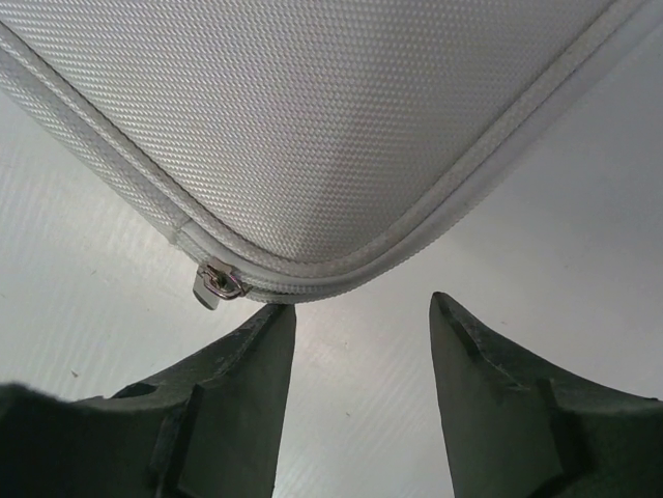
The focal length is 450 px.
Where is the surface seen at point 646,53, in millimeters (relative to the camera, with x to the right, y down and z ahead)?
(129, -80, 171)

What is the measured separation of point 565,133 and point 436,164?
0.352 ft

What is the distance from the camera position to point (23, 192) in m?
0.23

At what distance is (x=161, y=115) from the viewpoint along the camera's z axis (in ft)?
0.36

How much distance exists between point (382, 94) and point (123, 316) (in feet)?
0.65

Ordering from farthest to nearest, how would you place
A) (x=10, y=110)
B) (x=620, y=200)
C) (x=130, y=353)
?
(x=130, y=353), (x=10, y=110), (x=620, y=200)

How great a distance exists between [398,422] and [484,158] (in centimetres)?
17.1

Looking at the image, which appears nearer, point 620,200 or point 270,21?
point 270,21

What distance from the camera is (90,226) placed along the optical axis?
0.758ft

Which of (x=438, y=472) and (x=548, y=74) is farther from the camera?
(x=438, y=472)

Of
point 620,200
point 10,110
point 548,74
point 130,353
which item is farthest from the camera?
point 130,353

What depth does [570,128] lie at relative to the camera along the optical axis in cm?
18.3

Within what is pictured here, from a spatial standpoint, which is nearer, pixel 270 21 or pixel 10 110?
pixel 270 21

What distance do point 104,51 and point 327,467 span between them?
0.23 metres

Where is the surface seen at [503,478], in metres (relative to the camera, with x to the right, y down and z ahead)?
(0.028, 0.037, 0.070)

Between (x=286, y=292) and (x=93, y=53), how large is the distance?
73mm

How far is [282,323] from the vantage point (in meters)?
0.12

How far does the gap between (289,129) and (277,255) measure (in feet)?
0.11

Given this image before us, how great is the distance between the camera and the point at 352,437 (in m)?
0.24

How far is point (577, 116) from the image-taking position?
18.1 cm

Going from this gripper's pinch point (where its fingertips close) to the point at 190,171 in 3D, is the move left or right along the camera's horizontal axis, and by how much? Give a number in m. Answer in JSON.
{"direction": "left", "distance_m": 0.046}

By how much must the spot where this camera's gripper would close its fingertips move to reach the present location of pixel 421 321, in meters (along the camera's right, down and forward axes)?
(0.034, 0.018, 0.068)

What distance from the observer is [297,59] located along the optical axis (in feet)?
0.34

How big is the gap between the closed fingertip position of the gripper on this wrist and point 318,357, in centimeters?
9.2

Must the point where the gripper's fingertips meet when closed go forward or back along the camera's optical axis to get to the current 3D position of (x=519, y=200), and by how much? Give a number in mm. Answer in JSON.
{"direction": "forward", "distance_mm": 45}

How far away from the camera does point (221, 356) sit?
93 millimetres

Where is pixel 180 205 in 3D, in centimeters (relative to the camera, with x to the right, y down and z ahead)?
(-3.8, -1.1, 11.7)
